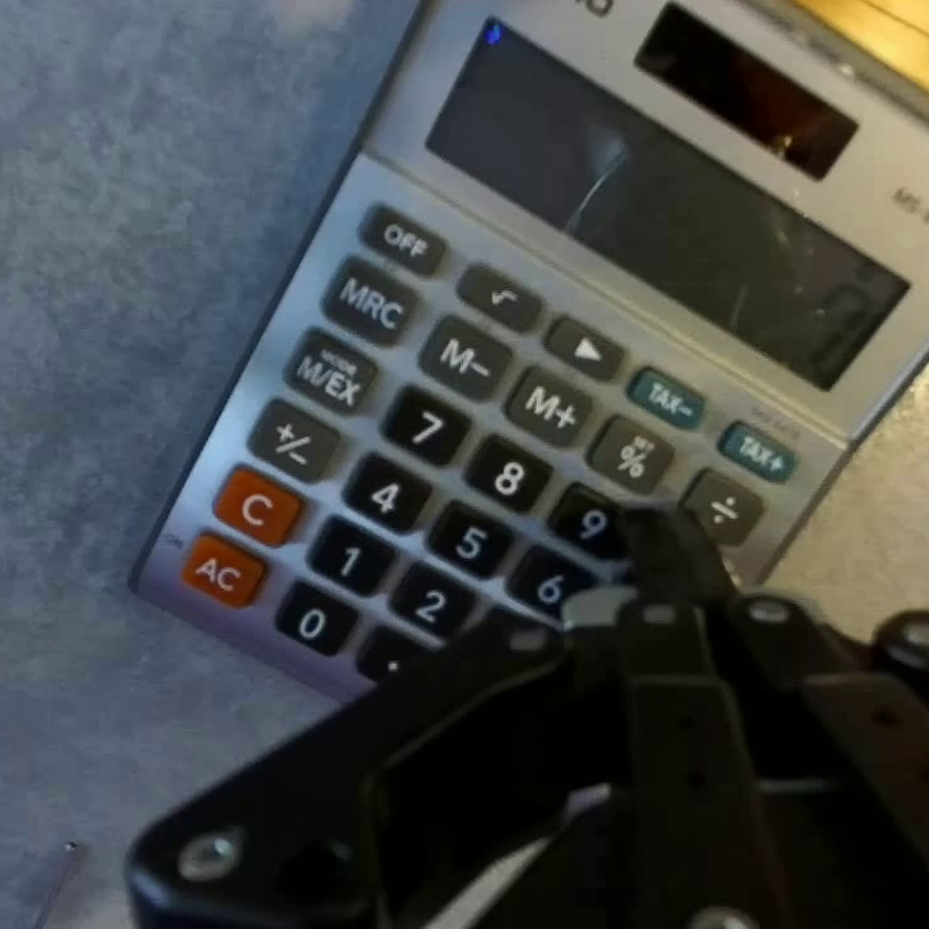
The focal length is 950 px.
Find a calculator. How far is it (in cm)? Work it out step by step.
Location: (501, 303)
Endpoints: (314, 223), (827, 487)
Size in the image = √((827 − 314)² + (487 − 223)²) = 577 px
Real size ≈ 10.3 cm
Depth = focal length × real size / size in the image = 950 × 10.3 / 577 = 17.0 cm
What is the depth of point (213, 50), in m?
0.170
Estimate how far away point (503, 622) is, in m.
0.121
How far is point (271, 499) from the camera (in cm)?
17.2
